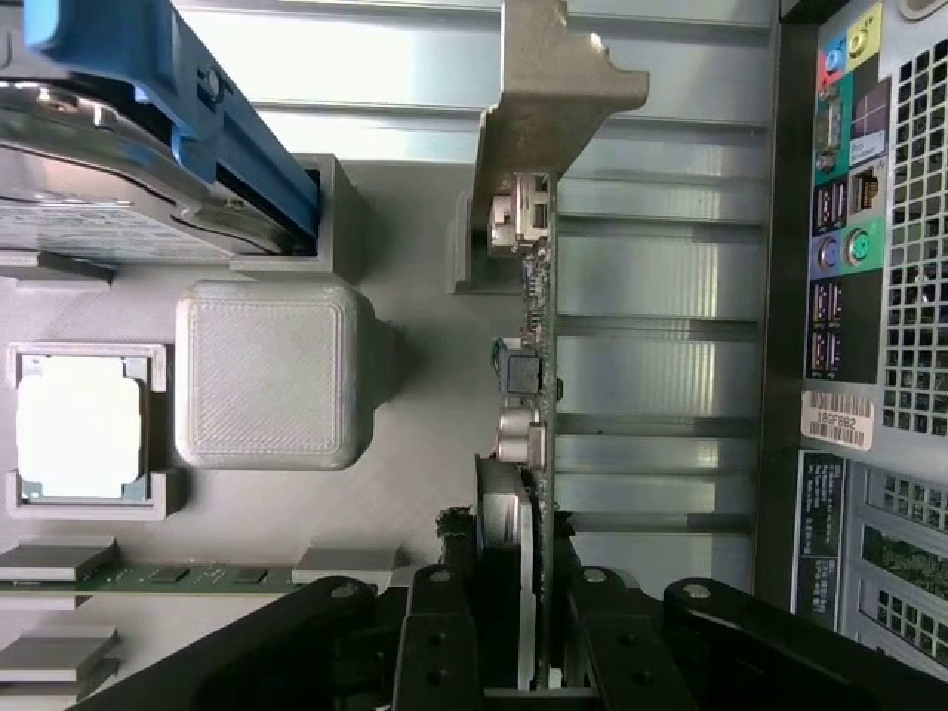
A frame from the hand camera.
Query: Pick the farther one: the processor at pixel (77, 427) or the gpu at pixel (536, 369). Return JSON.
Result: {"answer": "processor"}
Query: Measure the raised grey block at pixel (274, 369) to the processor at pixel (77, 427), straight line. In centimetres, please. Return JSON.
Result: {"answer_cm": 16.6}
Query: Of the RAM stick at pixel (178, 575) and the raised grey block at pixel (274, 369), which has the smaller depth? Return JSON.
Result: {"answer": "raised grey block"}
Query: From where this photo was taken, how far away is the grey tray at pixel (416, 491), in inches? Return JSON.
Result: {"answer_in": 9.0}
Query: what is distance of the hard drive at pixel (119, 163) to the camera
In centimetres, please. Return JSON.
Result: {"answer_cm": 9.7}
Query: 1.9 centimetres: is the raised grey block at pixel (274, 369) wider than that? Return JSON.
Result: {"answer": true}
